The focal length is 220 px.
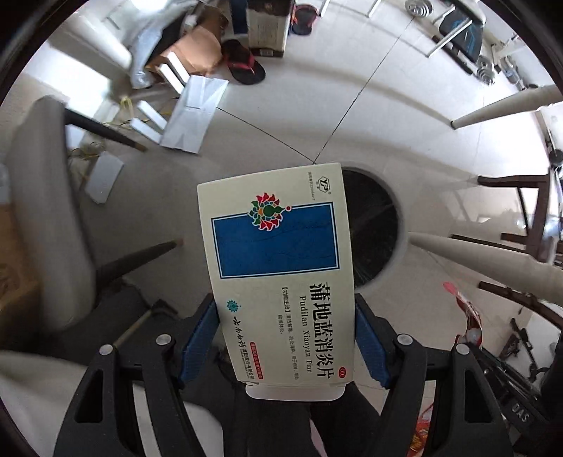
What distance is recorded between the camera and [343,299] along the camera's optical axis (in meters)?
0.101

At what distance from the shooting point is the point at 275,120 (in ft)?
1.892

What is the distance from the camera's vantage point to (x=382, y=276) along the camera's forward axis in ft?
1.254

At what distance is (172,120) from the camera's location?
1.694 feet

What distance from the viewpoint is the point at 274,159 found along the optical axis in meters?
0.592

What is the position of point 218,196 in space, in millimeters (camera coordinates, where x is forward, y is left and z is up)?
(104, 33, 21)

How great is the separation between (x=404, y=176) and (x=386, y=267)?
41.6 centimetres

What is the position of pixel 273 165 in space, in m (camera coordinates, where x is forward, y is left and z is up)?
(0.594, 0.027, 0.204)

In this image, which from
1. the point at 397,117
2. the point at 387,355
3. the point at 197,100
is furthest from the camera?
the point at 397,117

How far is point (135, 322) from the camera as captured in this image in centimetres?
45.3

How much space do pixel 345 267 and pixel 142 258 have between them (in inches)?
16.05

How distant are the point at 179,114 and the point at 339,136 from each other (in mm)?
496

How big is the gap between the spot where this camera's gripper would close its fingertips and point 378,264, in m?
0.340

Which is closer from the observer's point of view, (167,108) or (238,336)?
(238,336)

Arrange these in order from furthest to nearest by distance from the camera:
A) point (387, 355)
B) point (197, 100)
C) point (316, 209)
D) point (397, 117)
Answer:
point (397, 117) > point (197, 100) > point (316, 209) > point (387, 355)

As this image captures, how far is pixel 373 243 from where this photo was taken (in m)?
0.451

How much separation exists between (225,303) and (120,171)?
2.384ft

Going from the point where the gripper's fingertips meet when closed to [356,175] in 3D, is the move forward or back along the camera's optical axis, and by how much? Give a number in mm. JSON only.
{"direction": "forward", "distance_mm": 243}

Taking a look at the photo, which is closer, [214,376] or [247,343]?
[247,343]

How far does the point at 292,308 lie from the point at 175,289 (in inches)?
25.00

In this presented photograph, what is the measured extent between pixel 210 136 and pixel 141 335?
0.598 m

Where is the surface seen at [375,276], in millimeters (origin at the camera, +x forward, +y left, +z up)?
(390, -183, -78)

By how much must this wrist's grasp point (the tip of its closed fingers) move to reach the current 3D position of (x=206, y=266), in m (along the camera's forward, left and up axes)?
(0.485, 0.230, -0.053)

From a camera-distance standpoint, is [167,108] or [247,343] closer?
[247,343]

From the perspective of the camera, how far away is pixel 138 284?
60.3 centimetres

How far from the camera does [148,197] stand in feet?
1.881

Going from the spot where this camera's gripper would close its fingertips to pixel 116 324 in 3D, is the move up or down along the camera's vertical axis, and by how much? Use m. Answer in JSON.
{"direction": "down", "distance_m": 0.188}
